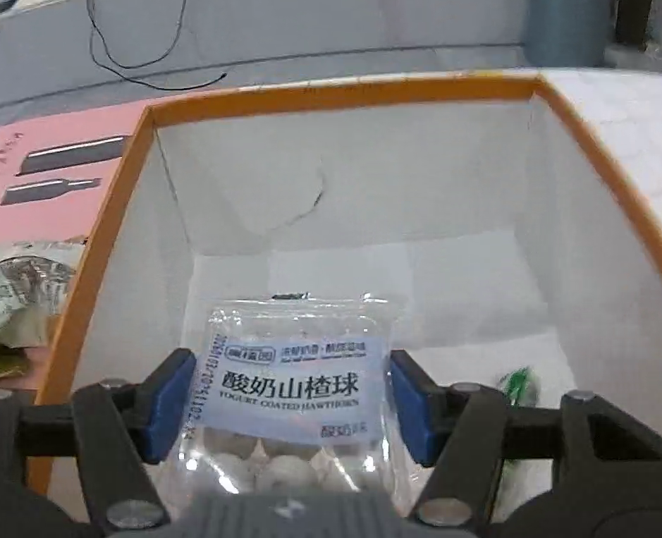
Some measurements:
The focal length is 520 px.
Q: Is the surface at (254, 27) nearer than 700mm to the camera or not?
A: no
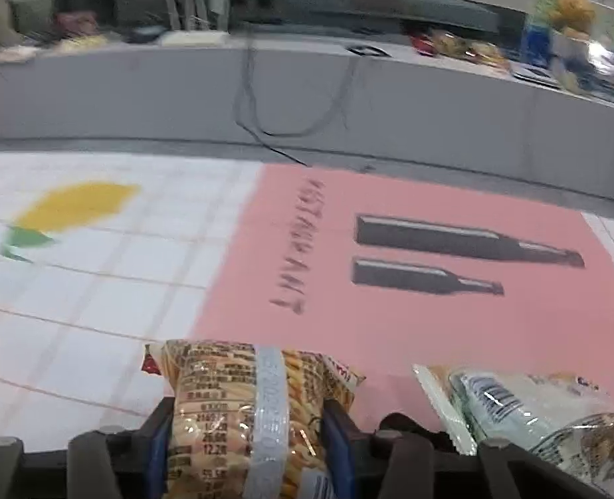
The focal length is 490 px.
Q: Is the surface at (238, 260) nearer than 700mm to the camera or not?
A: yes
